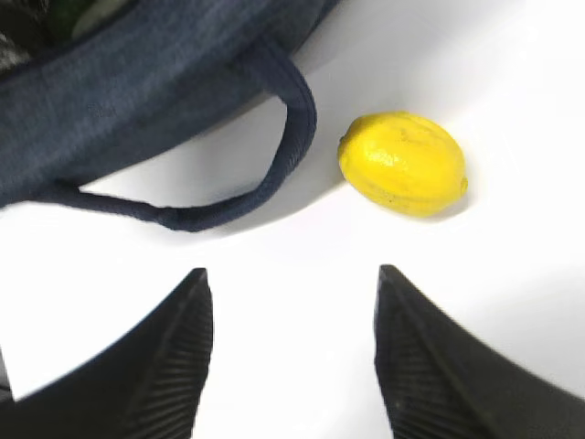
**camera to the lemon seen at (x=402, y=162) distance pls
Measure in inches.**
~9.9 inches

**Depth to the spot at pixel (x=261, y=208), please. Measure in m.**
~0.358 metres

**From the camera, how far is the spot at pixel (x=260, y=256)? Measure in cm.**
~34.4 centimetres

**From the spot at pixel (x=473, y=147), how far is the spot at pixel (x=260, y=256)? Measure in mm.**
~170 millimetres

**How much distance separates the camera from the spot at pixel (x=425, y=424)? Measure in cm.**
~7.8 centimetres

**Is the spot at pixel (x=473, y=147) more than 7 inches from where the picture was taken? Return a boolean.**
True

